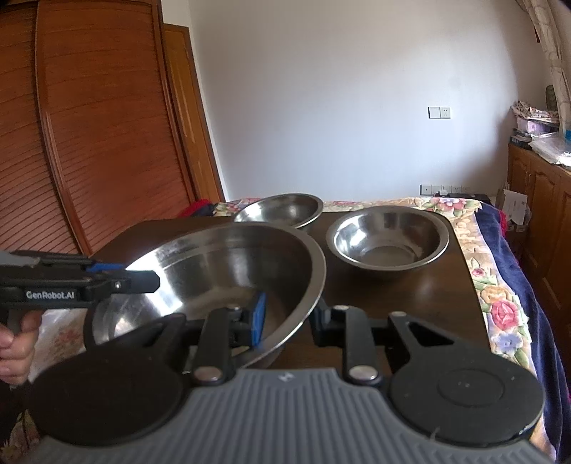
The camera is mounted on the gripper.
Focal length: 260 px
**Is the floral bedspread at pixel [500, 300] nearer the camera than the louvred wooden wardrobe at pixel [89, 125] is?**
yes

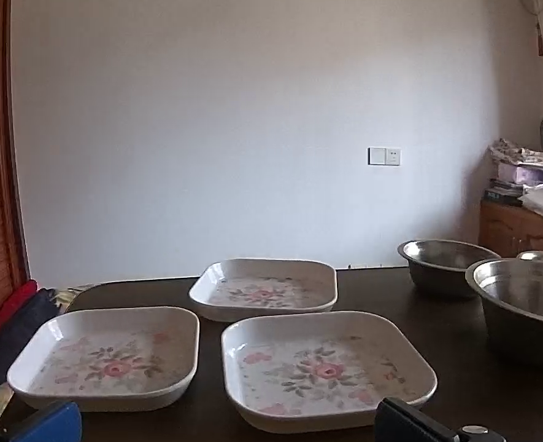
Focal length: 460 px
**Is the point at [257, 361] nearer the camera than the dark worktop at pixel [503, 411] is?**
no

